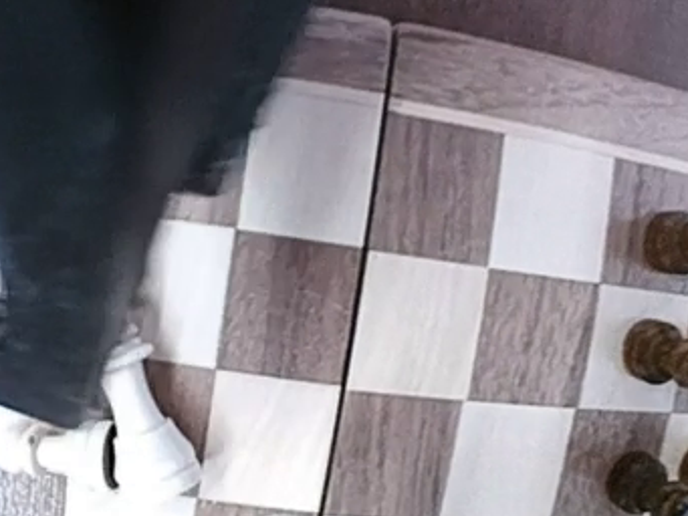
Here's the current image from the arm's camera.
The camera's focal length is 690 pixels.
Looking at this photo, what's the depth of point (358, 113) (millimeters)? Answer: around 146 mm
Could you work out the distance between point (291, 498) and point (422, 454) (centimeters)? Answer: around 3.1 cm
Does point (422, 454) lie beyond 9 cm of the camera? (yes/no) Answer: yes
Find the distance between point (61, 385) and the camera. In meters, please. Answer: around 0.065 m
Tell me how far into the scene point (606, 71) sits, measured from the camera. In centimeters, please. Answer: around 15.6 cm
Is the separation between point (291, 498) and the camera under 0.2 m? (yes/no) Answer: yes
